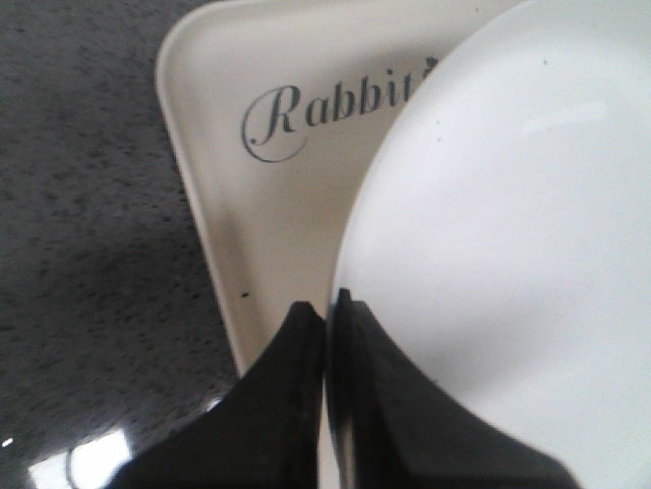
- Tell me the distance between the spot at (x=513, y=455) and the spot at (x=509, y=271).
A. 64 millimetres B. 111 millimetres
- B. 111 millimetres
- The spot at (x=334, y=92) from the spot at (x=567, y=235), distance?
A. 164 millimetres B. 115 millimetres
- B. 115 millimetres
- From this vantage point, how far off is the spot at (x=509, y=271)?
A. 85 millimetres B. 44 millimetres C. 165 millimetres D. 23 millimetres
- C. 165 millimetres
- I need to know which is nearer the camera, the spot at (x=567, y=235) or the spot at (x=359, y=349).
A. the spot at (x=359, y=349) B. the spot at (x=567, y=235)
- A. the spot at (x=359, y=349)
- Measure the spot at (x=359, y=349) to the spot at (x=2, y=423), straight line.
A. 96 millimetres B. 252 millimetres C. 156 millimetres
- C. 156 millimetres
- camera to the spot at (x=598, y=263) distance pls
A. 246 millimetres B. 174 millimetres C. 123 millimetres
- B. 174 millimetres
